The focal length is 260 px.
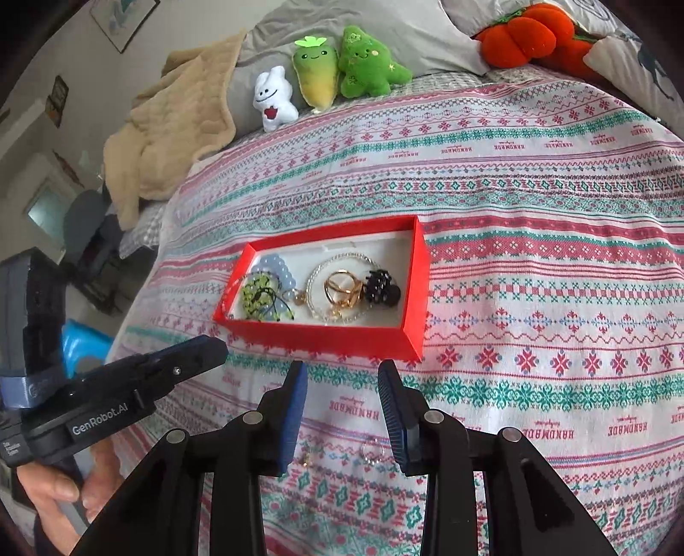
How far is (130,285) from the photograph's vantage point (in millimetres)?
1430

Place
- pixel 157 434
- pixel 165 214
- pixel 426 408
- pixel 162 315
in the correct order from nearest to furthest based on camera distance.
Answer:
pixel 426 408, pixel 157 434, pixel 162 315, pixel 165 214

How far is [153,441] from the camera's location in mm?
233

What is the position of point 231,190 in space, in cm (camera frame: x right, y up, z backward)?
(-22.4, 22.2, -46.1)

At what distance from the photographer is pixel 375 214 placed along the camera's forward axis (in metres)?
0.258

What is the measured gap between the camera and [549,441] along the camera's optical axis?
111 mm

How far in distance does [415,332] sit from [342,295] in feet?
0.211

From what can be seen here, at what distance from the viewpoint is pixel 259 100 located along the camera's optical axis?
0.508 meters

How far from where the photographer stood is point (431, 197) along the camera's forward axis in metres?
0.245

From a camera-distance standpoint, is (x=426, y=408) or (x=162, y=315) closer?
(x=426, y=408)

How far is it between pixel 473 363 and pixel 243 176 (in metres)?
0.500

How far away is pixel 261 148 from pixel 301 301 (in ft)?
1.321

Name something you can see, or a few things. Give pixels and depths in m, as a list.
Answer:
- beige blanket (171,124): 0.659 m

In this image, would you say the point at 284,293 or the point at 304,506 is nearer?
the point at 304,506

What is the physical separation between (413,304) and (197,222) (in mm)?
534

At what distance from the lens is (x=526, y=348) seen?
0.471 feet

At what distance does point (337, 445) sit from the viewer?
171 millimetres

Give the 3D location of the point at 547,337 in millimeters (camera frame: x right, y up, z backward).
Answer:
(140, -25, -141)
